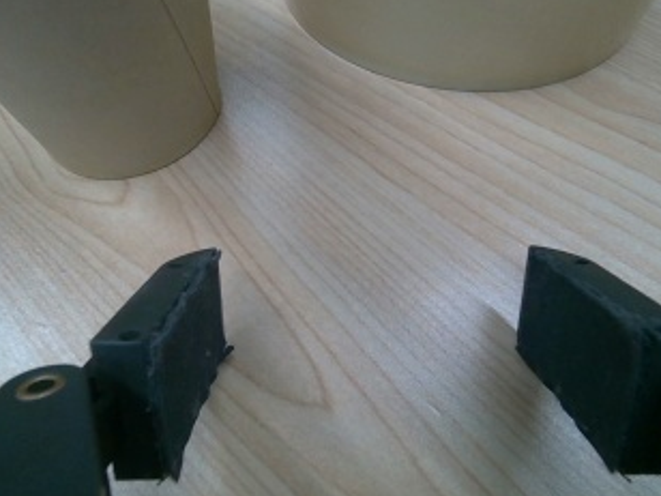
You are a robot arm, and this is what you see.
lens-to-spot at (245, 299) distance: 11.1 centimeters
3D distance between the spot at (479, 52) and the spot at (230, 149): 7.7 centimeters
the spot at (604, 329) distance to camera: 6.5 centimeters
measured distance the spot at (604, 329) to the spot at (245, 299): 7.4 centimeters
camera-nearest of the spot at (479, 52) and the spot at (490, 351): the spot at (490, 351)
deeper of the spot at (230, 149) and the spot at (13, 308): the spot at (230, 149)
